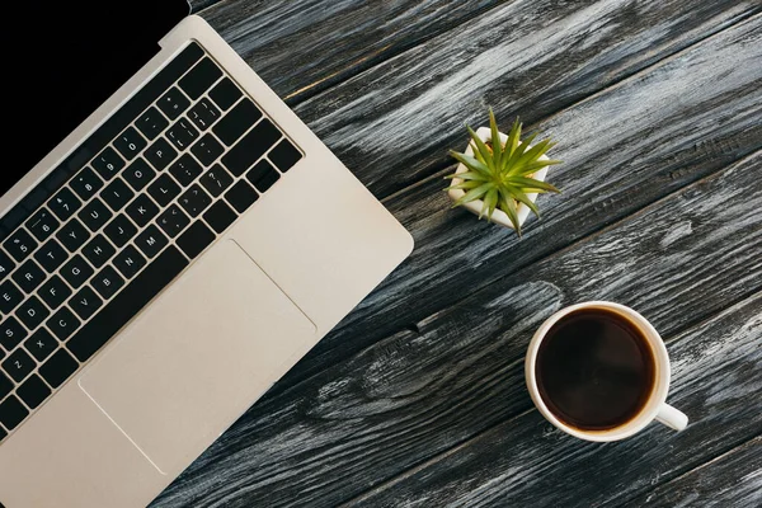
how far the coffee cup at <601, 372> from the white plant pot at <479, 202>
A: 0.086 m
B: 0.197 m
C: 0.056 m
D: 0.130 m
D: 0.130 m
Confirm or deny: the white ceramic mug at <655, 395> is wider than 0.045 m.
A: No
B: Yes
B: Yes
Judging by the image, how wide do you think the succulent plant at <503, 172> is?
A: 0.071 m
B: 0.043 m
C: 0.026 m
A: 0.071 m
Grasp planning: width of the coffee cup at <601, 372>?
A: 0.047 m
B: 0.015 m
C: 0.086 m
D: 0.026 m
C: 0.086 m
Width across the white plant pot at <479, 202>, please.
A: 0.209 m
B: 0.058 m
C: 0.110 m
B: 0.058 m
